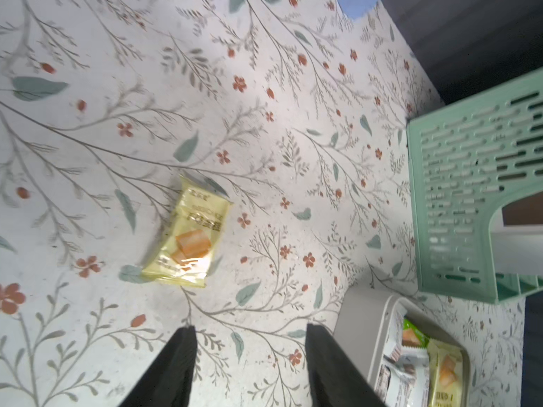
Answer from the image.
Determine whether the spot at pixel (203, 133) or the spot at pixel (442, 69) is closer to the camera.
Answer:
spot at pixel (203, 133)
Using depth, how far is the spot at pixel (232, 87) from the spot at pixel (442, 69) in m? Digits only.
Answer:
0.476
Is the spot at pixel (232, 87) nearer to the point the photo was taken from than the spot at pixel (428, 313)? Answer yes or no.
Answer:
yes
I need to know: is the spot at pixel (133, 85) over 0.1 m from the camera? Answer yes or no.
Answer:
yes
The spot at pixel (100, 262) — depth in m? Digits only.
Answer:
0.164
